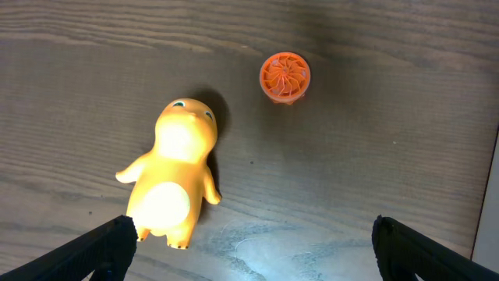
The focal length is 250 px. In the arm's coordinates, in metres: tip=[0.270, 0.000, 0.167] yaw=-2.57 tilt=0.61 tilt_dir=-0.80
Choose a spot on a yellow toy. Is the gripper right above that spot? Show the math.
Yellow toy: at (170, 172)
Where the gripper would land: (272, 196)
Offset right in the picture ≈ -0.089 m
Offset up in the picture ≈ 0.023 m
Picture right, in the arm's axes = (cos(yaw), sin(yaw)) = (cos(-2.57), sin(-2.57)) = (-0.841, -0.541)
Picture up, in the arm's axes = (-sin(yaw), cos(yaw)) = (0.541, -0.841)
Move = offset right * picture right + offset up * picture up = -0.089 * (-0.841, -0.541) + 0.023 * (0.541, -0.841) = (0.087, 0.029) m
Target = tip + move = (0.270, 0.000) + (0.087, 0.029) = (0.357, 0.029) m
Distance to move = sqrt(0.087^2 + 0.029^2) = 0.092 m
Lined up (within 0.02 m)? 0.092 >= 0.02, so no
